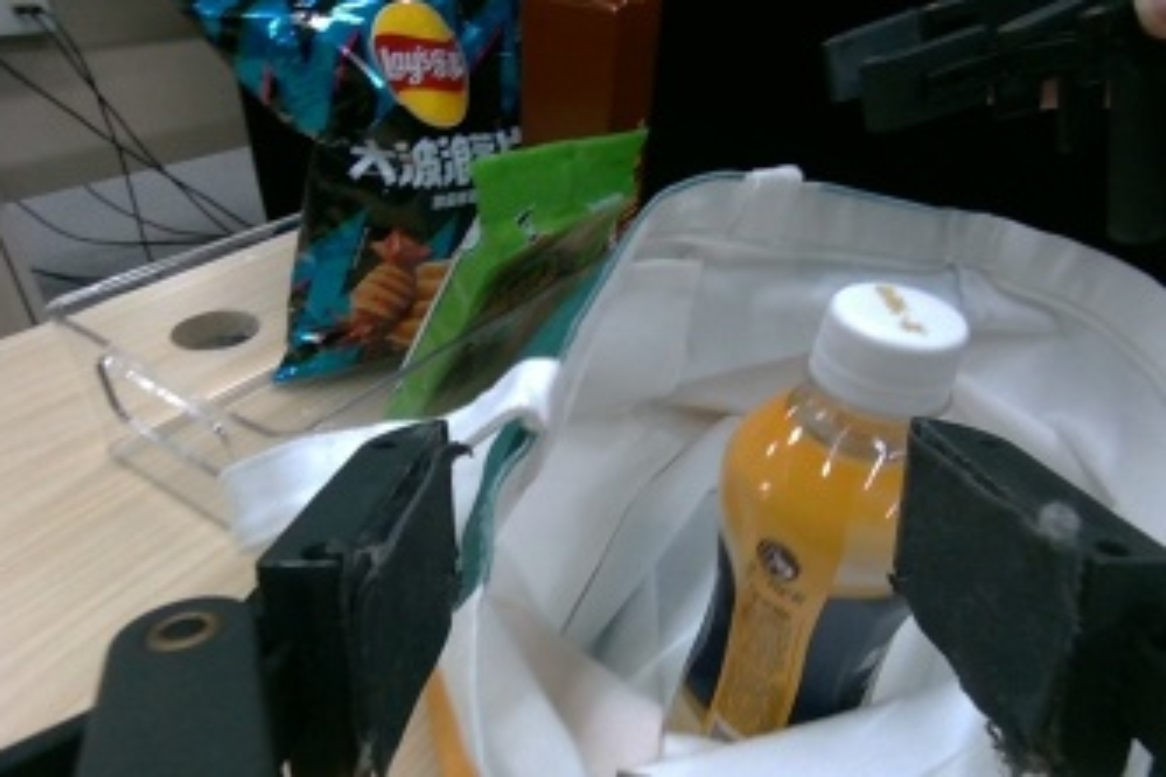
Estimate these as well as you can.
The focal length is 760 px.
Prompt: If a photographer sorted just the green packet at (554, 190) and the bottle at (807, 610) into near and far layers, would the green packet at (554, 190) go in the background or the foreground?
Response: the background

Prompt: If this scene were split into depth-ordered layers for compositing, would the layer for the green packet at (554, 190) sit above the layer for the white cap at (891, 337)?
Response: no

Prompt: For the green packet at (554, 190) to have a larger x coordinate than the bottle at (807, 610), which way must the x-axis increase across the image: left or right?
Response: left

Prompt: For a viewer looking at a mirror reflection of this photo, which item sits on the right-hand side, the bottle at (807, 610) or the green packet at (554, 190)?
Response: the green packet

